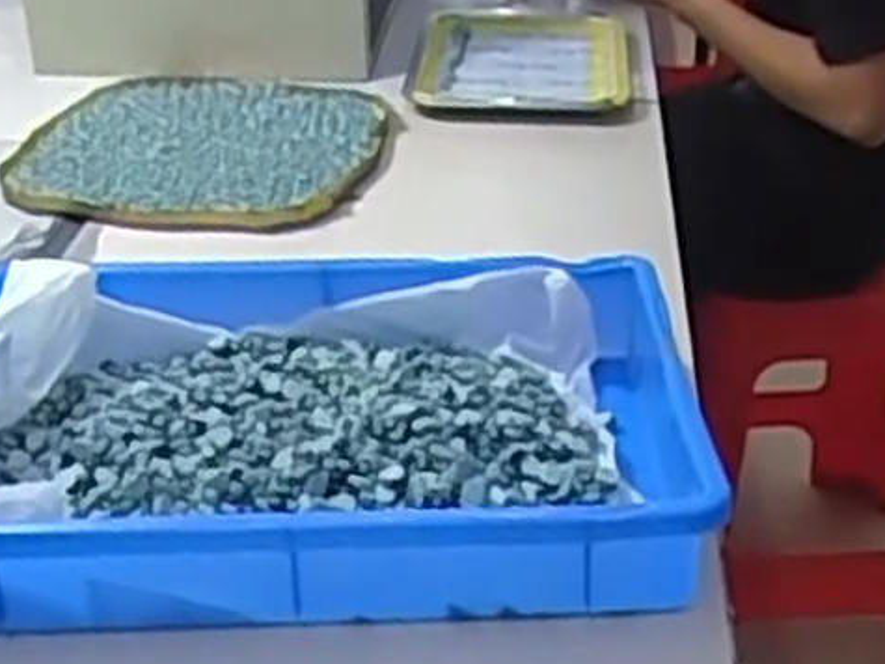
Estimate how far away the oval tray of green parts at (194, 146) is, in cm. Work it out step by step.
Opposite edges: (15, 149), (381, 159)
True span ≈ 27.6 cm
Span in the image = √((381 − 15)² + (159 − 149)²) = 366 px
Focal length ≈ 1430 px
Distance = focal length × true span ÷ span in the image = 1430 × 27.6 ÷ 366 = 107.8 cm
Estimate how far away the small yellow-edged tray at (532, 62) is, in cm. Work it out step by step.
Opposite edges: (415, 60), (631, 63)
True span ≈ 19.0 cm
Span in the image = √((631 − 415)² + (63 − 60)²) = 216 px
Distance = focal length × true span ÷ span in the image = 1430 × 19.0 ÷ 216 = 125.8 cm
